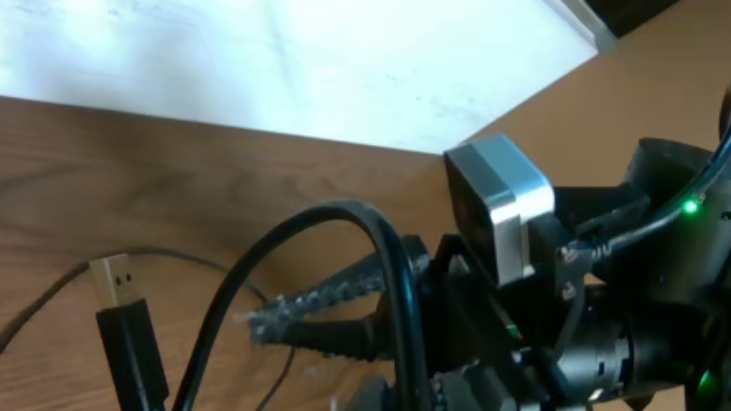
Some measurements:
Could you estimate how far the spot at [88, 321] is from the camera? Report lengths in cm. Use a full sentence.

The picture puts the spot at [88, 321] at a depth of 44.6 centimetres.

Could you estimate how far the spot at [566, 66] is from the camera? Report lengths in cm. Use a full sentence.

The picture puts the spot at [566, 66] at a depth of 90.9 centimetres.

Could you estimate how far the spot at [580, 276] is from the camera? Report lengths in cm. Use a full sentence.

The picture puts the spot at [580, 276] at a depth of 17.2 centimetres.

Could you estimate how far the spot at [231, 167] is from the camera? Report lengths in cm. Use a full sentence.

The picture puts the spot at [231, 167] at a depth of 64.5 centimetres.

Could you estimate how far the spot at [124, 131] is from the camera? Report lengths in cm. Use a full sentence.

The picture puts the spot at [124, 131] at a depth of 55.8 centimetres.

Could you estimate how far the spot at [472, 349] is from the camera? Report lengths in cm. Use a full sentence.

The picture puts the spot at [472, 349] at a depth of 20.0 centimetres.

